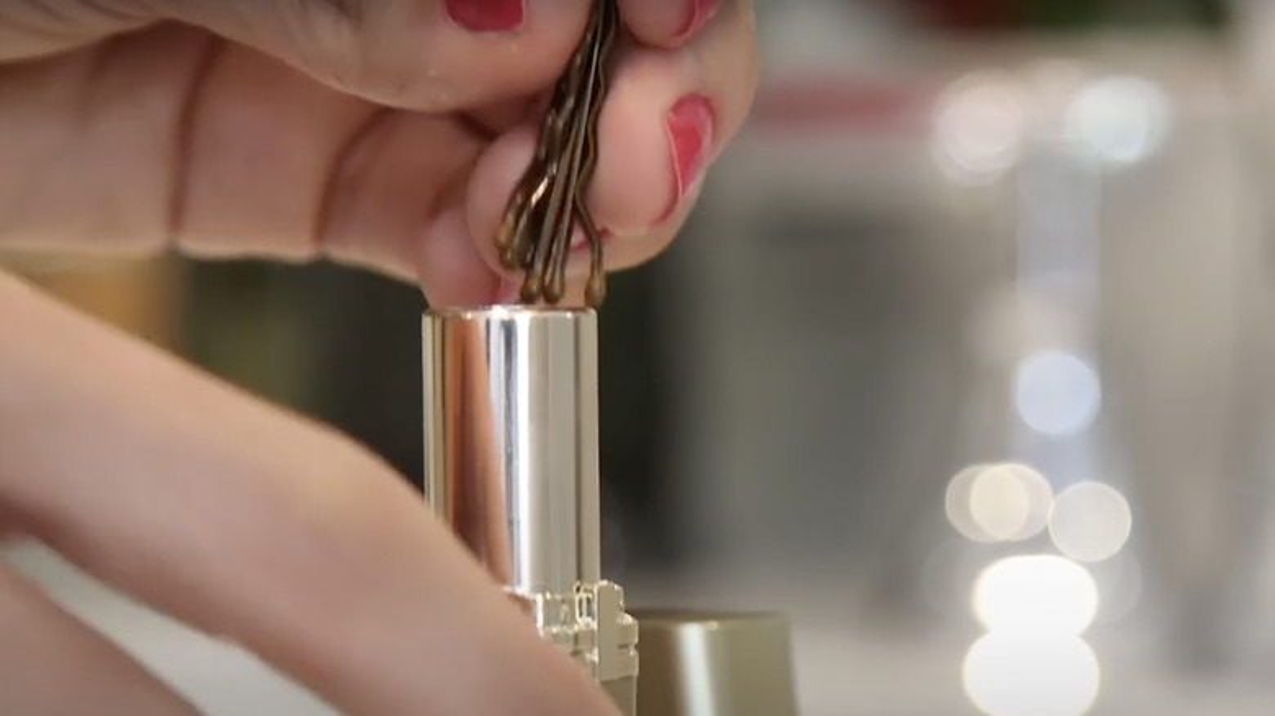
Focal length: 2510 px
How far away from the viewer does the metal cylinder at column 515, row 442 sit?
a: 310 millimetres
b: 209 millimetres
c: 460 millimetres
d: 141 millimetres
Answer:
b
How far away from the viewer does the spot at column 26, row 23 sit?
a: 938 millimetres
b: 494 millimetres
c: 260 millimetres
Answer:
c
How far away from the viewer does the spot at column 502, row 484 sit?
a: 209 millimetres
b: 125 millimetres
Answer:
a
How far away from the viewer does the spot at column 657, row 79 sit?
a: 127 millimetres
b: 236 millimetres
Answer:
b
